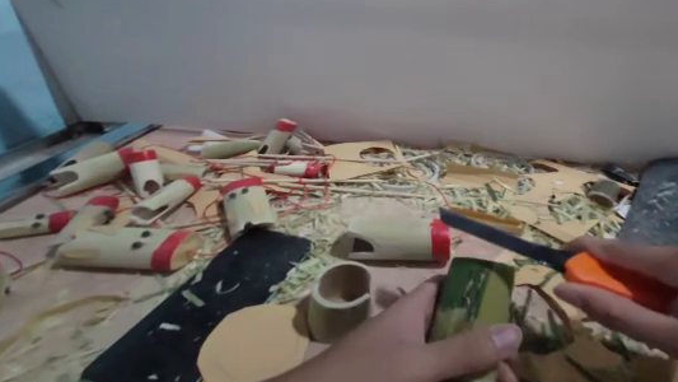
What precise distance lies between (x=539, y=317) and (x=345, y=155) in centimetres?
32.0

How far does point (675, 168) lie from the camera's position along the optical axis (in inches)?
17.08

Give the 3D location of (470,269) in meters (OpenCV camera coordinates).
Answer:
(0.092, 0.069, 0.295)

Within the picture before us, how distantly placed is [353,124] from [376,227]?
321 millimetres

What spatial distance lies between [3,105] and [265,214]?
688 millimetres

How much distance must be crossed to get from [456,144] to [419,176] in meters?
0.095

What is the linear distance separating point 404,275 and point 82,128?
62.7cm

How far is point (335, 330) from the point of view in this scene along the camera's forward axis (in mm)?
342

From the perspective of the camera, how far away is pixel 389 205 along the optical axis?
19.19 inches

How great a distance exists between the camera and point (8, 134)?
866 mm

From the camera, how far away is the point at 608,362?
0.306 m

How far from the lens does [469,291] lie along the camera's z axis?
0.952ft

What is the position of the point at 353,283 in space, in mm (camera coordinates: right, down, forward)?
(17, 91, 372)

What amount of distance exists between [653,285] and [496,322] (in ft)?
0.330

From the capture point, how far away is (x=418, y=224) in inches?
15.06

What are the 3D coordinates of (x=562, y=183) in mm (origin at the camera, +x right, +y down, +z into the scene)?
(265, -2, 452)

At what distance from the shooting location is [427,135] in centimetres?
62.6

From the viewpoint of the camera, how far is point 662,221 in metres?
0.378
